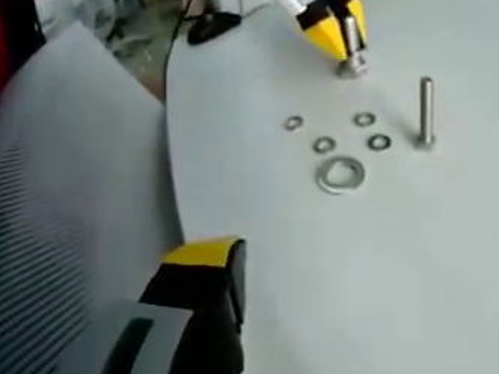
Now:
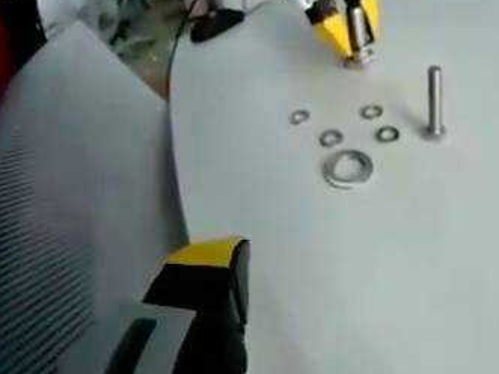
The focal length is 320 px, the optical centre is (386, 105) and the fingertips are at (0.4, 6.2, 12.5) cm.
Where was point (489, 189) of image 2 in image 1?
[477, 197]
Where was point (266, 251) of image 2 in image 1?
[261, 253]
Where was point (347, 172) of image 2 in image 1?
[339, 178]
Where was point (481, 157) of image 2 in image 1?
[470, 166]
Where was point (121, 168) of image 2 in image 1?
[117, 169]
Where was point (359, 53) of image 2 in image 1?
[352, 61]
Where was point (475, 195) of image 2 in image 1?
[464, 203]
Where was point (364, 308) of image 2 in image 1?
[354, 309]
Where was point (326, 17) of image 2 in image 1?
[317, 22]
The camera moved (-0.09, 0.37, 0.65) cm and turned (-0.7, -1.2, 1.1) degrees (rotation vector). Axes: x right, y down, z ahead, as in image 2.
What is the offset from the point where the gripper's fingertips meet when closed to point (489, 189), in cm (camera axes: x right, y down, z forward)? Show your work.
Match in image 1: (477, 197)
Lens distortion: small
Without the rotation = (477, 197) rotated by (0.7, 1.2, -1.1) degrees = (486, 192)
Parallax in x = 486 - 489 = -3 px, too small to triangulate
Estimated depth ≈ 20.0 cm
Right of the camera ≈ 6.8 cm
Down from the camera ≈ 5.5 cm
Offset = (right, down, depth) - fingertips = (6.8, 5.5, 20.0) - (0.4, 6.2, 12.5) = (6.4, -0.7, 7.5) cm
Would closing now pinch that exact spot? no
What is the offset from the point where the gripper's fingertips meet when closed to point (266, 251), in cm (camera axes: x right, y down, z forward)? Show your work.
Match in image 1: (261, 253)
Lens distortion: too large to triangulate
Estimated depth ≈ 17.5 cm
Right of the camera ≈ -7.5 cm
Down from the camera ≈ 9.1 cm
Offset = (right, down, depth) - fingertips = (-7.5, 9.1, 17.5) - (0.4, 6.2, 12.5) = (-7.9, 2.9, 5.0) cm
Would closing now pinch that exact spot? no
